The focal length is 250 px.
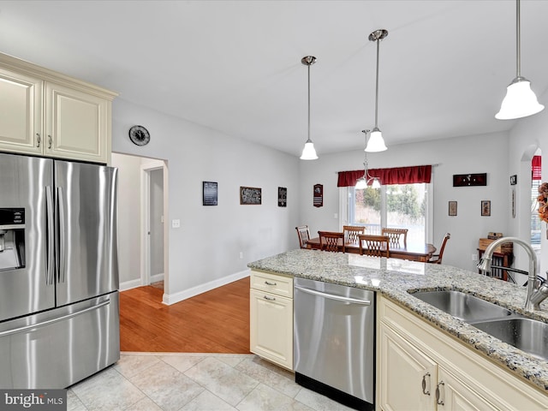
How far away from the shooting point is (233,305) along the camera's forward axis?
11.7 feet

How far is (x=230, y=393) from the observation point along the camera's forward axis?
6.31 ft

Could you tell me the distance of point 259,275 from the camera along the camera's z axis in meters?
2.18

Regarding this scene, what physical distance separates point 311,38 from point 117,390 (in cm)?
311

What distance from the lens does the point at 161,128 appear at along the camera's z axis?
3477 millimetres

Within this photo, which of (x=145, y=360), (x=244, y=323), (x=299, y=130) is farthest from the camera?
(x=299, y=130)

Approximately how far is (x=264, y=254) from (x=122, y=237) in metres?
2.69

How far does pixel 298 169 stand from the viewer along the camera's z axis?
661cm

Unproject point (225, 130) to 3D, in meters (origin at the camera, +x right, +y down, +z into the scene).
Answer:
(-0.83, -1.28, 4.31)

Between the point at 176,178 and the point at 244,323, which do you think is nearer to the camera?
the point at 244,323

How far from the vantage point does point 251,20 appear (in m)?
1.75

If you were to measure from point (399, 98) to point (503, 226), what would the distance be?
3.26 m

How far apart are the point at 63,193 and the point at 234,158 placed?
2.97m

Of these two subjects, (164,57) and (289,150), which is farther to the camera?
(289,150)

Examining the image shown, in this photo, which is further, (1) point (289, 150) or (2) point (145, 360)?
(1) point (289, 150)

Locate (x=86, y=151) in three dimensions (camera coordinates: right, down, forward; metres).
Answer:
(-1.58, -0.45, 2.13)

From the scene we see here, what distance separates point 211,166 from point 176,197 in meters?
0.84

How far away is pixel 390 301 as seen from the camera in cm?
155

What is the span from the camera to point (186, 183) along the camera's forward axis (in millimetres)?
3812

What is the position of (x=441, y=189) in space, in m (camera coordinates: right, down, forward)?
(3.22, -0.30, 4.87)

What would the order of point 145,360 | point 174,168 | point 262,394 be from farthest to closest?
1. point 174,168
2. point 145,360
3. point 262,394

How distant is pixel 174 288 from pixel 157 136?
215 cm

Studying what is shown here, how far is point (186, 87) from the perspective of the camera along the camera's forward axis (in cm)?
274
